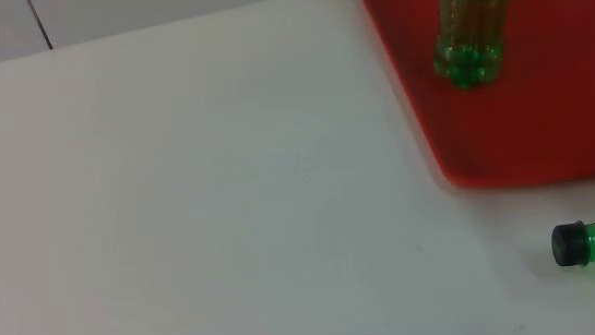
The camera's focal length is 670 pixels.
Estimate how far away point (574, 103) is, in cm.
59.8
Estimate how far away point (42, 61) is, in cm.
69.0
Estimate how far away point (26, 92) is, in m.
0.659
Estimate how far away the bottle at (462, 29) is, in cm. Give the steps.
Physical span ≈ 5.5 cm
Opposite edges: (439, 28), (503, 31)
Span in the image = √((503 - 439)² + (31 - 28)²) = 64 px
Distance from the camera = focal length × physical span / span in the image = 670 × 5.5 / 64 = 57.6 cm
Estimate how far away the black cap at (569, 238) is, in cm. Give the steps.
Physical span ≈ 2.8 cm
Opposite edges: (568, 224), (572, 265)
Span in the image = √((572 - 568)² + (265 - 224)²) = 41 px
Distance from the camera = focal length × physical span / span in the image = 670 × 2.8 / 41 = 45.8 cm
